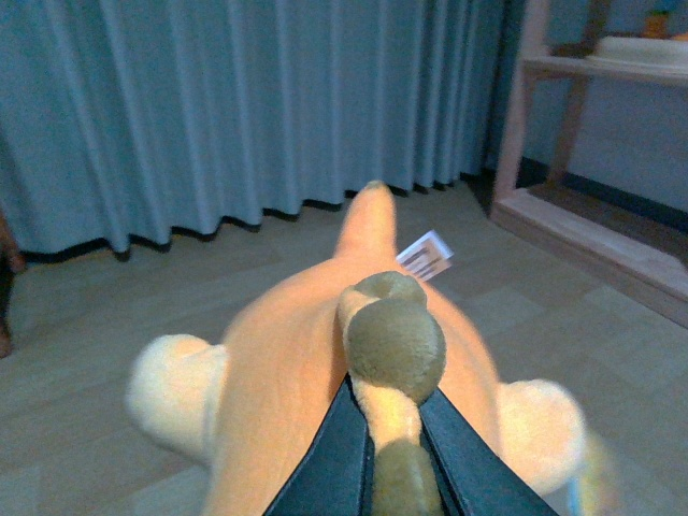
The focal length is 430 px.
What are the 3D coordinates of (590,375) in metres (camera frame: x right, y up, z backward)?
(0.475, -0.219, -0.815)

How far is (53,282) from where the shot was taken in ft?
3.431

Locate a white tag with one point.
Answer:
(427, 257)

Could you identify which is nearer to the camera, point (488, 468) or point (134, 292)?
point (488, 468)

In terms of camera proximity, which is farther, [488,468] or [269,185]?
[269,185]

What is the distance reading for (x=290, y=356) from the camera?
0.386 feet

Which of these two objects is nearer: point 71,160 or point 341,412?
point 341,412

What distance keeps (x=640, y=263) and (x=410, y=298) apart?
1189 mm

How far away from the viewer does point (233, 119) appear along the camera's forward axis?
44.51 inches

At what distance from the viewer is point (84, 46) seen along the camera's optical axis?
93.5cm

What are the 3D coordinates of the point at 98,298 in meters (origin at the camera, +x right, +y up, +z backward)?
(-0.575, -0.085, -0.996)

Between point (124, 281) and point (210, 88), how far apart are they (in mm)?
534

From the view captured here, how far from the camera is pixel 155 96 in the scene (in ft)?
3.448

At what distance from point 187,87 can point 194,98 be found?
0.033 meters

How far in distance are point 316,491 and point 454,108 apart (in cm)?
148.4

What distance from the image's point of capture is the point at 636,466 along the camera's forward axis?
65.3cm

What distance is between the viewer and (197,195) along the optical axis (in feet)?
3.794

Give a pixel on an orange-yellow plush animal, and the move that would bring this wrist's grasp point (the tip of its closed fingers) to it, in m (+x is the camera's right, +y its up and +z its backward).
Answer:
(291, 367), offset (-0.021, -0.005, -0.012)

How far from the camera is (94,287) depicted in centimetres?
103.2
